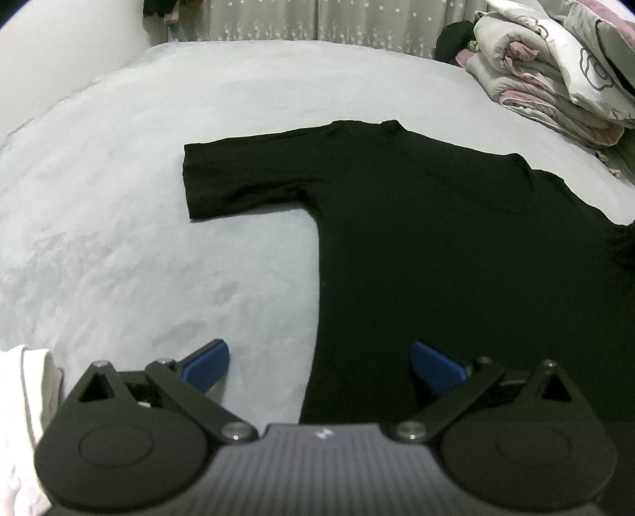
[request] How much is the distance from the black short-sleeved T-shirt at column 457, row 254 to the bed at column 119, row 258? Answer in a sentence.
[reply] The straight-line distance between the black short-sleeved T-shirt at column 457, row 254 and the bed at column 119, row 258 is 25 centimetres.
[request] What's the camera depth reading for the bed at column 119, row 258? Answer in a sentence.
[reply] In this image, the depth of the bed at column 119, row 258 is roughly 18 centimetres.
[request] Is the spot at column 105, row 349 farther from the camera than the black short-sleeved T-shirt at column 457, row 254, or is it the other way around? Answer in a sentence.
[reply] Comparing how far the spot at column 105, row 349 and the black short-sleeved T-shirt at column 457, row 254 are from the camera, the farther is the black short-sleeved T-shirt at column 457, row 254.
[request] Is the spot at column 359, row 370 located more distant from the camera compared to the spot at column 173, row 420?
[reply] yes
